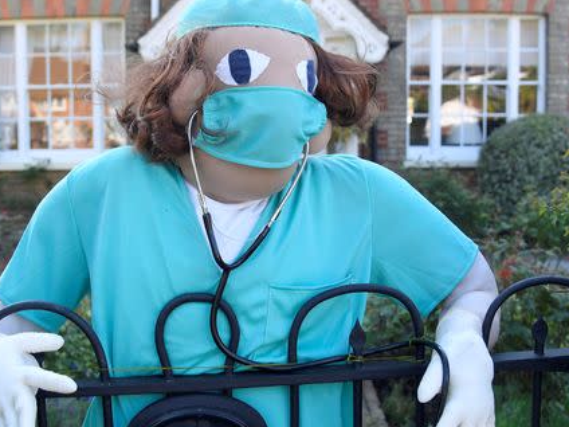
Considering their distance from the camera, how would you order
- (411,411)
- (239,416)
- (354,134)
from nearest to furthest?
(239,416)
(411,411)
(354,134)

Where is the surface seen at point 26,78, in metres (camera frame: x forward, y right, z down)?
(10.10, -3.35, -1.74)

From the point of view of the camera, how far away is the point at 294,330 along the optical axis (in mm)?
1523

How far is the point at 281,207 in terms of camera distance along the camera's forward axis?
168 centimetres

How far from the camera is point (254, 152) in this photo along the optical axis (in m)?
1.61

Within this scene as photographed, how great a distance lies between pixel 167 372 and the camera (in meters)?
1.52

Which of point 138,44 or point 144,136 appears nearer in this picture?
point 144,136

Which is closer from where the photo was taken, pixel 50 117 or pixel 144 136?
pixel 144 136

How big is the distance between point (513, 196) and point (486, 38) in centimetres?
221

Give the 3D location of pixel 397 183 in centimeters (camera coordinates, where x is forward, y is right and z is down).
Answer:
(180, 25, -7)

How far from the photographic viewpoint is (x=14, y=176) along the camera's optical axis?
10.1m

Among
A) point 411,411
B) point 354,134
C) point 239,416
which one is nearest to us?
point 239,416

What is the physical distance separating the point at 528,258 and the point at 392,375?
356cm

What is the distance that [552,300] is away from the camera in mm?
4023

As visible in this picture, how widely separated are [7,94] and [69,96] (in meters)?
0.80

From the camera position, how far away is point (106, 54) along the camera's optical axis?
9906mm

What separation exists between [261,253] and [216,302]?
0.56 ft

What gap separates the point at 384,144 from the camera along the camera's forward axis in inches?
393

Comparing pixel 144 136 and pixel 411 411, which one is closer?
pixel 144 136

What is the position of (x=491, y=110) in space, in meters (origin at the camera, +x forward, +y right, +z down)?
(10.42, 2.66, -1.33)

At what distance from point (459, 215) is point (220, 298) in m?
6.95

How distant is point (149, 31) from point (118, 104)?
7756 millimetres

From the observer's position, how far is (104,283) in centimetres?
164
